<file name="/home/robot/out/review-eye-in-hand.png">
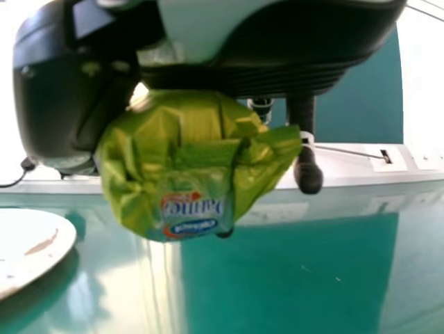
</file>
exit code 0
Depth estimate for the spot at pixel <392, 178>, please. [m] 0.592 m
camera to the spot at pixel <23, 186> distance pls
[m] 0.489 m
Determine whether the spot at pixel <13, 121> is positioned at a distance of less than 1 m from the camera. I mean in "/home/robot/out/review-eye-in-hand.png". Yes
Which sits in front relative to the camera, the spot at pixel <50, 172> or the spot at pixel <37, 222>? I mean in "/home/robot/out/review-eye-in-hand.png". The spot at pixel <37, 222>
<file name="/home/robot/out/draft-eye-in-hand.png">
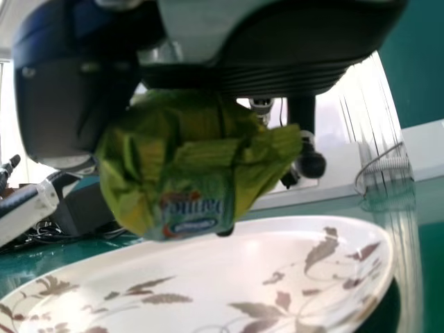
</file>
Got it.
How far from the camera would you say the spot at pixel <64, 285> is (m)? 0.192 m
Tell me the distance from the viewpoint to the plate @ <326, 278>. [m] 0.140 m
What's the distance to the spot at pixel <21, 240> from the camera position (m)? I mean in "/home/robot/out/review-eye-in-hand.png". 0.232 m
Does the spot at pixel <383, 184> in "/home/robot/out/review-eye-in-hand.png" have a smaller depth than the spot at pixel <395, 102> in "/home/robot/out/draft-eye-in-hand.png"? No
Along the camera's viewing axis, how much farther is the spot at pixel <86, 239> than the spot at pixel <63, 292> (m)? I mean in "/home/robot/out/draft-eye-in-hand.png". 0.394 m
